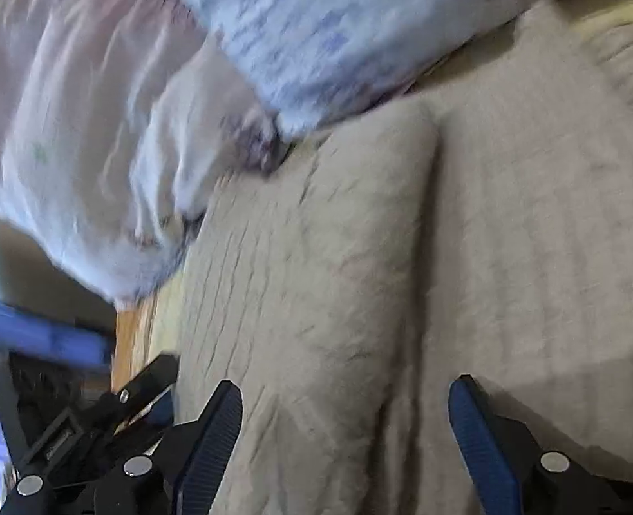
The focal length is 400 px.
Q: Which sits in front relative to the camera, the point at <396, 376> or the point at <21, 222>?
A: The point at <396, 376>
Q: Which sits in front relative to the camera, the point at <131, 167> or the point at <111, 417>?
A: The point at <111, 417>
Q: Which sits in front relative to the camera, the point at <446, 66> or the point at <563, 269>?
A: The point at <563, 269>
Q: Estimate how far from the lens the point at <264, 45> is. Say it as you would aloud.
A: Twenty-one centimetres
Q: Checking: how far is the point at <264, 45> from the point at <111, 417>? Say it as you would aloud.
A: Twenty-three centimetres
